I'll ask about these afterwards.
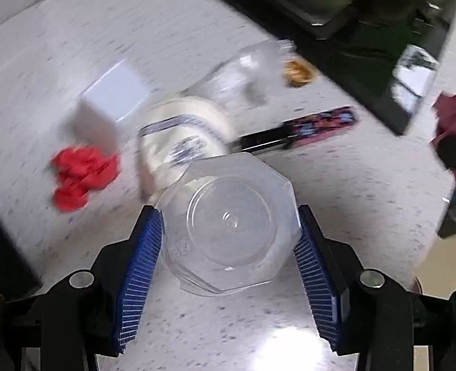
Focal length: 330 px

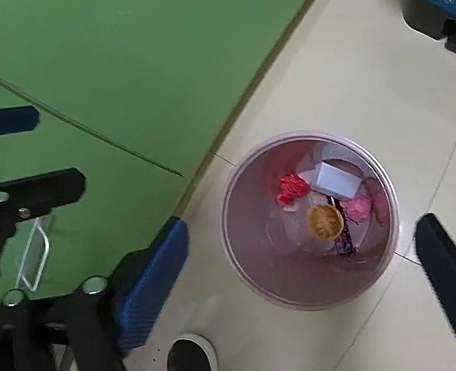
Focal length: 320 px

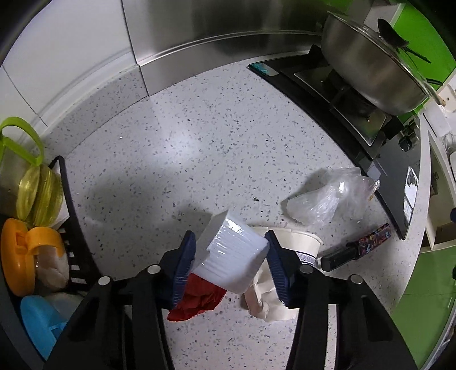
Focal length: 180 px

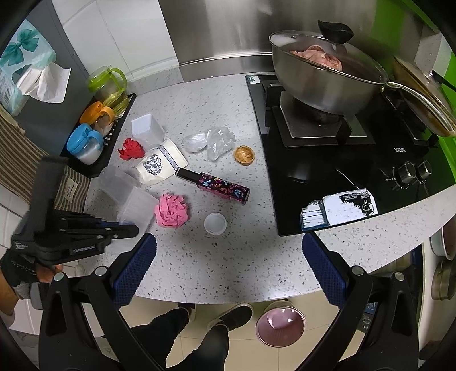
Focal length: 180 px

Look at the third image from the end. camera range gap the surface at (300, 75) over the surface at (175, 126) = 13 centimeters
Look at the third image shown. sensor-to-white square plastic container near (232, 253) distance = 10 centimeters
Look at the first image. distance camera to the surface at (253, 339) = 24 centimeters
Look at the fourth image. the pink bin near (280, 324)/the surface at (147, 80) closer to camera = the surface at (147, 80)
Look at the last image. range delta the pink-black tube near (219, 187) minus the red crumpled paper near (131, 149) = -5 centimeters
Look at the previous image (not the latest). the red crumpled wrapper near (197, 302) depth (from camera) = 11 centimeters
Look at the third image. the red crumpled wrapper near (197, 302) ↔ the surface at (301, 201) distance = 13 centimeters
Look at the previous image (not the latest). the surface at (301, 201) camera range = 17 centimeters
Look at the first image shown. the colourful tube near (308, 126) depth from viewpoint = 30 centimeters
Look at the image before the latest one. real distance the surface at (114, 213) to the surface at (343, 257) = 25 centimeters
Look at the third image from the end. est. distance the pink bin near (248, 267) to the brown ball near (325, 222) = 19 centimeters
